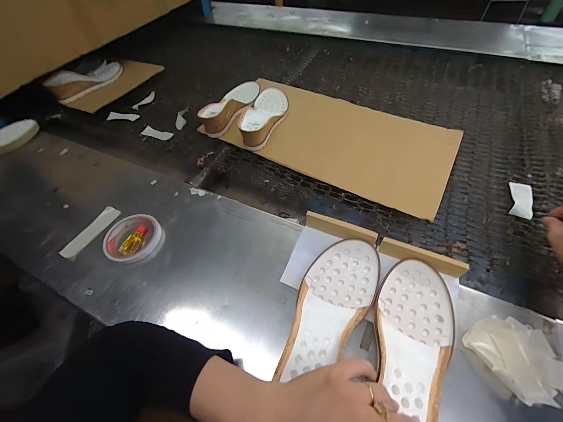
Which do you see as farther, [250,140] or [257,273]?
[250,140]

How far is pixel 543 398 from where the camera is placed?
10.69 inches

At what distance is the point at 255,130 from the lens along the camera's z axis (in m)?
0.54

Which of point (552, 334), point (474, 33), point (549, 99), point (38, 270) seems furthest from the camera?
point (474, 33)

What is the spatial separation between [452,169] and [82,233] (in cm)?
72.3

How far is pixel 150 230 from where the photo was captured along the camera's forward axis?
1.453 ft

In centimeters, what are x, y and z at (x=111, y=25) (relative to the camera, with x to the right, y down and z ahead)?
(-56.5, -61.6, 84.6)

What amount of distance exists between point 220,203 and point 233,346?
0.24 m

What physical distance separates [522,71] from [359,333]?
862 millimetres

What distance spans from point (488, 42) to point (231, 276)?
3.489 ft

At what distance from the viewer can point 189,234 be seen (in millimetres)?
440

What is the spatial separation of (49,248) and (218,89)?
1.926 ft

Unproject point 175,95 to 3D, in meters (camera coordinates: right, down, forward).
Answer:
(-0.322, -0.353, 0.773)

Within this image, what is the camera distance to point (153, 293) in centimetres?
38.0

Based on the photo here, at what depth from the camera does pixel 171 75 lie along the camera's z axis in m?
0.84

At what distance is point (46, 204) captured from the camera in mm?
483

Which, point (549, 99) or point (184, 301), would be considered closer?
point (184, 301)

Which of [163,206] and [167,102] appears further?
[167,102]

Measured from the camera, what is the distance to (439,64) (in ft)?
2.51

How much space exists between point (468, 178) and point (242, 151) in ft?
1.56

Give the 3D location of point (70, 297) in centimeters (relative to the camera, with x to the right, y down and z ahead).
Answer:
(-31.9, 13.1, 38.4)

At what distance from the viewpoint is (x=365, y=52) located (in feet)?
2.78

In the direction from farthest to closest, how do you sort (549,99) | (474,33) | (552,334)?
(474,33), (549,99), (552,334)
